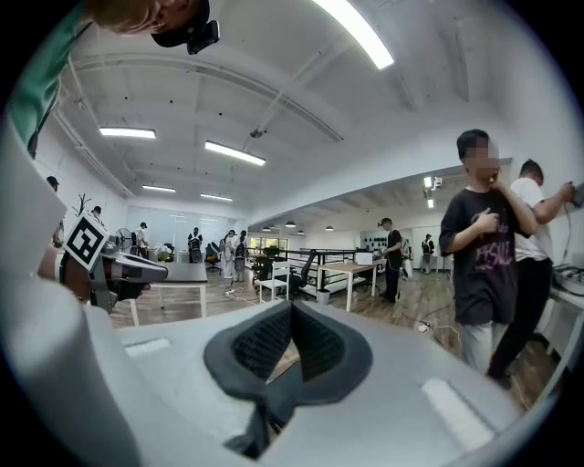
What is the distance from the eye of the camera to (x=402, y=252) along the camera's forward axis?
2272 millimetres

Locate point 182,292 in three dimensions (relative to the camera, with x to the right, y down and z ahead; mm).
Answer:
(-2567, 1396, 2554)

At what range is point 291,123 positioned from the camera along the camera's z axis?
2.521 metres

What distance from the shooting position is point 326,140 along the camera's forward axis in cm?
296.4

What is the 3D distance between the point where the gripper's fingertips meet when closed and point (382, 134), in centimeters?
303.2

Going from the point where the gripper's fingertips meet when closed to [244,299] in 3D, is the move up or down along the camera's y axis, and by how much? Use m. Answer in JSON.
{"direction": "down", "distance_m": 1.346}

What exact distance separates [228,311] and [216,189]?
5499 millimetres

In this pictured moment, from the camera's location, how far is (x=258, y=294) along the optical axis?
117.97 inches

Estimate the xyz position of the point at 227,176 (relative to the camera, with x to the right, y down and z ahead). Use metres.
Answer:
(-2.584, -2.264, 4.939)

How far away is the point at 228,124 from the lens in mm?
2467

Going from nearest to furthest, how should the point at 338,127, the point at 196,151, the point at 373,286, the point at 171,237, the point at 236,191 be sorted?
the point at 338,127 < the point at 373,286 < the point at 196,151 < the point at 171,237 < the point at 236,191

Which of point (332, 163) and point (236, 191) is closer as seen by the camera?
point (332, 163)

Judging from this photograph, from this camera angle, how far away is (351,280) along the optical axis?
216.5 cm

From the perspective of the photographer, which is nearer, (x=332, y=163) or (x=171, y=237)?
(x=332, y=163)

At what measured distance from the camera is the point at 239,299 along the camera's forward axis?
2581 millimetres

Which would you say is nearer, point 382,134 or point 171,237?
point 382,134

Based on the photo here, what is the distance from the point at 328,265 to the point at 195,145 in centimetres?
475.6

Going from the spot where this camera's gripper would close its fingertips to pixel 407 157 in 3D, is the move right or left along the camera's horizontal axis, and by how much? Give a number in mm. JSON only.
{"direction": "right", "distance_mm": 1804}

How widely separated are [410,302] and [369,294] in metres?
0.987

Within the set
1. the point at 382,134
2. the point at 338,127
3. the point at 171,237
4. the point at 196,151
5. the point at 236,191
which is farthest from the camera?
the point at 236,191

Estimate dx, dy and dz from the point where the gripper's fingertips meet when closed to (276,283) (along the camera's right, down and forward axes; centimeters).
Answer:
(-30.3, 90.5, 239.5)

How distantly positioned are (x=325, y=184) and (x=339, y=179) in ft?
1.309

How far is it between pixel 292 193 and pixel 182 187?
4.969 metres

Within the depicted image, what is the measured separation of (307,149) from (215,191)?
454.3 cm

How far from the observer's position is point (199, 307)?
202.3cm

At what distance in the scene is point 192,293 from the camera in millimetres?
2616

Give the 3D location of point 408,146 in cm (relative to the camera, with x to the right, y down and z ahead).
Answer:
(184.1, -137.7, 155.8)
